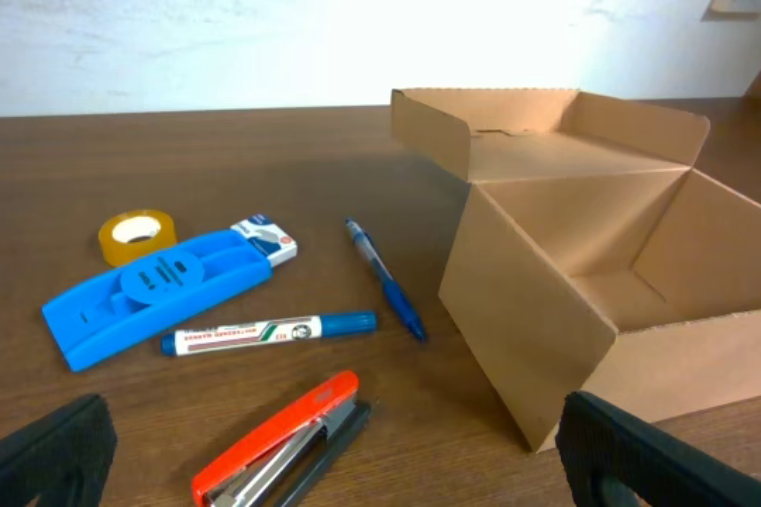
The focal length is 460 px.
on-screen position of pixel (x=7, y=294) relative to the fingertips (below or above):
above
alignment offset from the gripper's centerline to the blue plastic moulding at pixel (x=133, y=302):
13.3 cm left, 8.4 cm down
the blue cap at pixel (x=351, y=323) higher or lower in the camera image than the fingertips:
higher
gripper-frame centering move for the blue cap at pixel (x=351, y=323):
0.7 cm right, 10.7 cm down
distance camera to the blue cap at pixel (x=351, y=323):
31.1 cm
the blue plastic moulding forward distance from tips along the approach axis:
17.8 cm
